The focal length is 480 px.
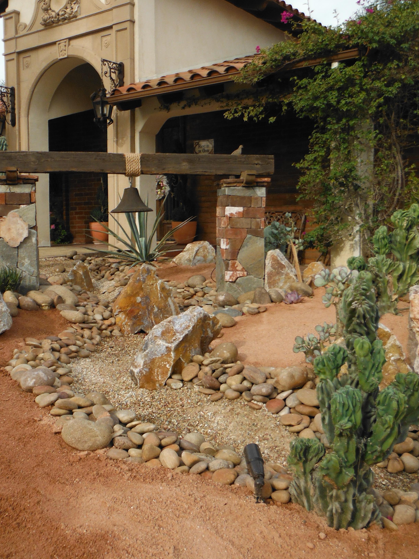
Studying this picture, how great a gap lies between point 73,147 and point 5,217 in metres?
7.08

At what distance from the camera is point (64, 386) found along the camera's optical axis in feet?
11.4

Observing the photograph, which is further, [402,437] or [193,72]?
[193,72]

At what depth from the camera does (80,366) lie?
4.08 metres

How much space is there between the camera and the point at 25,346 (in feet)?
13.8

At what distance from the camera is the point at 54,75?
9497 mm

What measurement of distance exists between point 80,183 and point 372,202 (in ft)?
24.4

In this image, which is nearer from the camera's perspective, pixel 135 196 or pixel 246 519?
pixel 246 519

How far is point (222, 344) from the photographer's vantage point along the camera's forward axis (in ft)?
12.9

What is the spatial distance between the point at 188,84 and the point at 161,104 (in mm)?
1175

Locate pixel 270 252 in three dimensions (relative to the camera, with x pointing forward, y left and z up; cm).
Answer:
(589, -75, 33)

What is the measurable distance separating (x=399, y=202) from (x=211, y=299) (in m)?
2.95

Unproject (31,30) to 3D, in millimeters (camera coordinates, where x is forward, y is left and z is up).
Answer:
(9287, 3554, 4979)

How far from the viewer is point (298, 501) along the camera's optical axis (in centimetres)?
223

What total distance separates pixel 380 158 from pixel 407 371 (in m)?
4.05

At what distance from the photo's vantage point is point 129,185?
27.6ft

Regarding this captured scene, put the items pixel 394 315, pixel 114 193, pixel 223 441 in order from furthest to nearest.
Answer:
pixel 114 193 → pixel 394 315 → pixel 223 441

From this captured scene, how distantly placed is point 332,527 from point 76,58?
928 centimetres

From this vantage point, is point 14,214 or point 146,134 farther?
point 146,134

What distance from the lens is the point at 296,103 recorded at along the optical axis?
256 inches

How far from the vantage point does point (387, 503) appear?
2292mm

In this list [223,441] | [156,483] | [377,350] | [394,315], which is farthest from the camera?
[394,315]

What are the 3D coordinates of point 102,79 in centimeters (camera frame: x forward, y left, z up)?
(819, 187, 350)
